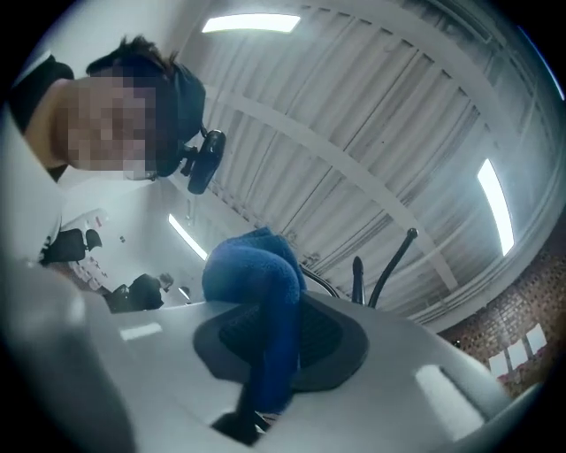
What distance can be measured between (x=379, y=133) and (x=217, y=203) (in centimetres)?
250.4

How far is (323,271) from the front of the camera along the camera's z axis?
202.8 centimetres

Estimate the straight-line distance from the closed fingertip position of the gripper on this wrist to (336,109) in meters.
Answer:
1.589

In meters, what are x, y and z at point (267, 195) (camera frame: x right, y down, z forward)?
(-0.241, -0.393, 1.834)

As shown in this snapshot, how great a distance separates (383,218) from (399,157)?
2.229 feet

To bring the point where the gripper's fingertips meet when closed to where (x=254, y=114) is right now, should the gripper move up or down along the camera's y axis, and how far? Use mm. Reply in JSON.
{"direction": "up", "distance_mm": 1174}

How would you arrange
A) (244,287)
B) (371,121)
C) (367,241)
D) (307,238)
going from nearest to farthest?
1. (244,287)
2. (371,121)
3. (367,241)
4. (307,238)

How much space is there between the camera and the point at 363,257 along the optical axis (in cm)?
164.7

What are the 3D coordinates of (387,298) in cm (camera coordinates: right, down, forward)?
(175.6, 127.1, 177.8)

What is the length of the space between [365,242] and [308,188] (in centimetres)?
100.4

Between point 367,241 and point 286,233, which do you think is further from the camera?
point 286,233

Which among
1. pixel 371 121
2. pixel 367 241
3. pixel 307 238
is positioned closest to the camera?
pixel 371 121

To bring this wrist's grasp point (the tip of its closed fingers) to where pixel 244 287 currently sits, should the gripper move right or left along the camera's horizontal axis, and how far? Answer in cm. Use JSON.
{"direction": "left", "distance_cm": 2.1}

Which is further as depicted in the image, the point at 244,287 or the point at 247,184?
the point at 247,184

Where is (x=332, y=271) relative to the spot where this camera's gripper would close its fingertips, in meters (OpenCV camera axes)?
(0.753, 0.677, 1.844)

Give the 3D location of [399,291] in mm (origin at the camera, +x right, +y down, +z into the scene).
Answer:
(1850, 1090, 1637)

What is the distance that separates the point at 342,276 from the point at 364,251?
57.8cm

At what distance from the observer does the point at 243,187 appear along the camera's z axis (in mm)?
1947

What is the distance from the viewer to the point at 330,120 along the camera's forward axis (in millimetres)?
1110

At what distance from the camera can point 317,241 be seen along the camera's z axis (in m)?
1.819

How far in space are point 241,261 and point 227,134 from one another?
218.4 centimetres

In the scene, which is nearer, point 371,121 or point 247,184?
point 371,121

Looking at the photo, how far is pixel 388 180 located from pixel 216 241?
10.978 feet

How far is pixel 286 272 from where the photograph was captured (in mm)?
92

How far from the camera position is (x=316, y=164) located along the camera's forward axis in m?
1.382

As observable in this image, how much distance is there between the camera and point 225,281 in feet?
0.277

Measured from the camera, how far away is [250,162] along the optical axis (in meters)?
1.707
